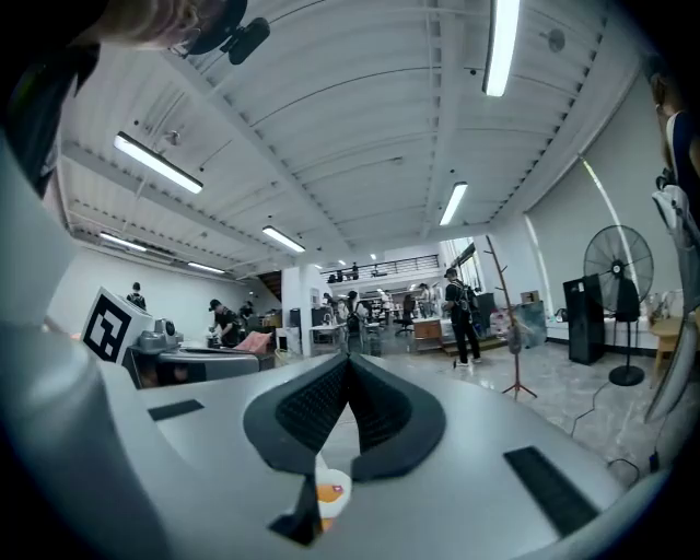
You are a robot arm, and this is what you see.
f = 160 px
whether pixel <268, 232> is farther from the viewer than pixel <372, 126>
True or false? true
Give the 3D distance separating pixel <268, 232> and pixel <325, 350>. 3.16 m
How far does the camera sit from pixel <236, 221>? 2.72 m
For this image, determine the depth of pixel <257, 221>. 2.84 m
